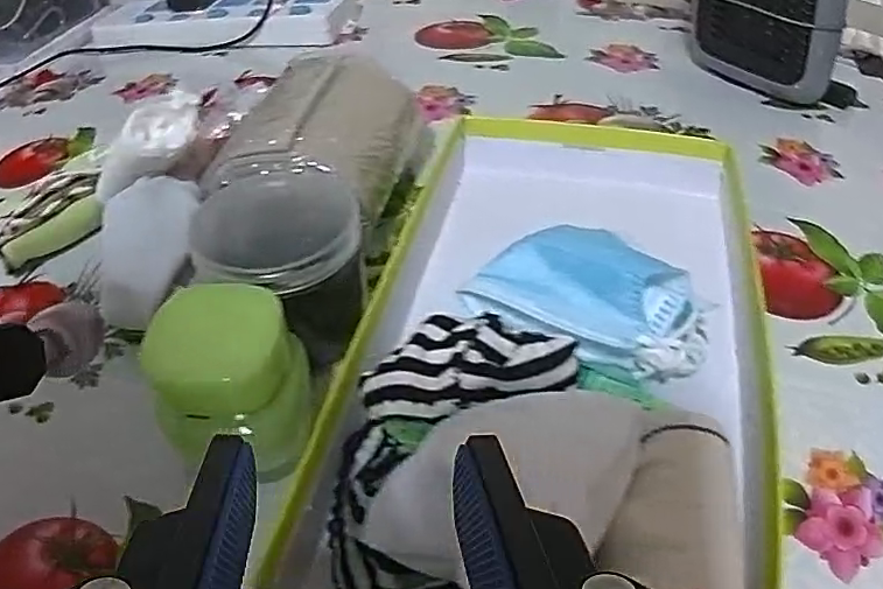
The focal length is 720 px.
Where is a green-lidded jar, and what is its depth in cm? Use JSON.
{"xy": [225, 370], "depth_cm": 22.8}
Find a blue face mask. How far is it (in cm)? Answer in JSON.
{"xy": [621, 301], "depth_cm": 25.1}
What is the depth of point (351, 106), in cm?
35.6
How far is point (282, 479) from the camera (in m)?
0.26
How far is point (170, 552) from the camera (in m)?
0.09
